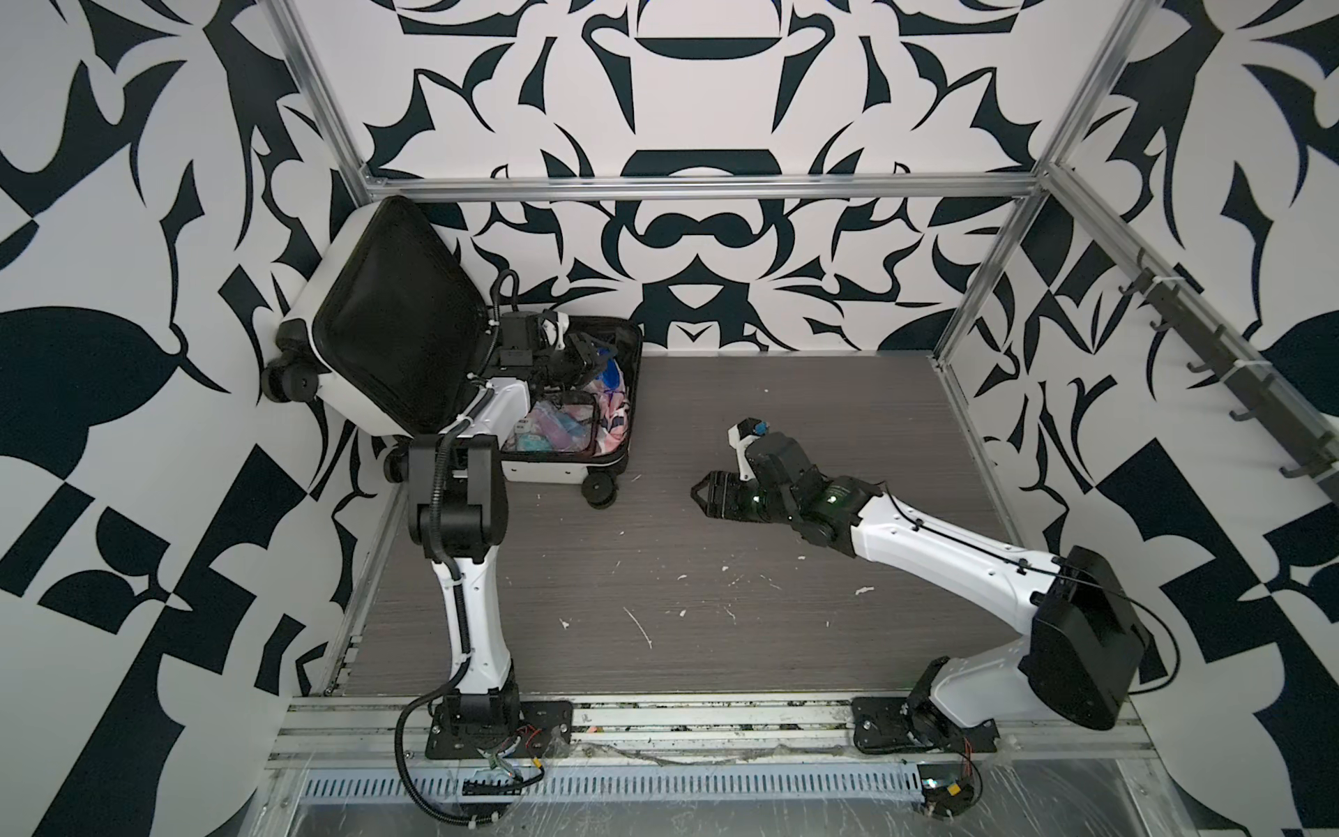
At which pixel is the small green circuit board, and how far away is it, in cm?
(946, 789), 71.5 cm
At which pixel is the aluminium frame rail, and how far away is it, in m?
(999, 185), 0.966 m
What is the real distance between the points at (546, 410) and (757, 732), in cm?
64.5
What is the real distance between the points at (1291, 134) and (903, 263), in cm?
56.6
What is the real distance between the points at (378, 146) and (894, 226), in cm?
96.2
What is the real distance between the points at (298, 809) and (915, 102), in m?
1.380
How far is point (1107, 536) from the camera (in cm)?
76.0
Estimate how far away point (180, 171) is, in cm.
62.2
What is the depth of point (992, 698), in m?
0.563
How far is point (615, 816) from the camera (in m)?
0.691
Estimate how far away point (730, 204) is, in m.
1.014
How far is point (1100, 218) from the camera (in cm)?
80.4
